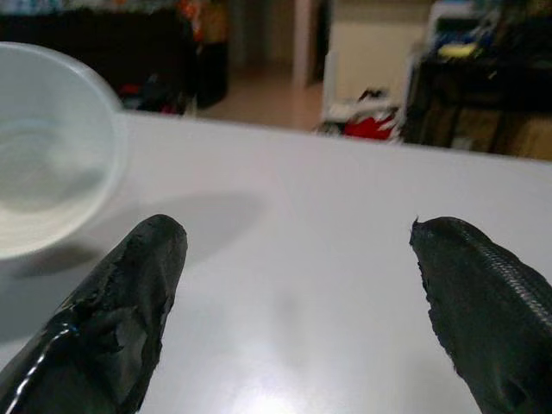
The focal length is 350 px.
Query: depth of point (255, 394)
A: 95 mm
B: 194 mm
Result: B
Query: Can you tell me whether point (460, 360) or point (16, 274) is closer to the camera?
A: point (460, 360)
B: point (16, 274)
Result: A
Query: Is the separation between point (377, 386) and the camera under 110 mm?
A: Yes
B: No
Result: B
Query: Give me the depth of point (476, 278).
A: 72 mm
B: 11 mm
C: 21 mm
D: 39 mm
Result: A
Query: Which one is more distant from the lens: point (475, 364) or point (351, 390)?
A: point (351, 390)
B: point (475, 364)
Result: A
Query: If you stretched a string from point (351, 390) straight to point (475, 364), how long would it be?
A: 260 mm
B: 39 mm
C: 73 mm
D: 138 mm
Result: D
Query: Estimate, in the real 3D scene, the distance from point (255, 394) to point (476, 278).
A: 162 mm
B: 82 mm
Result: A
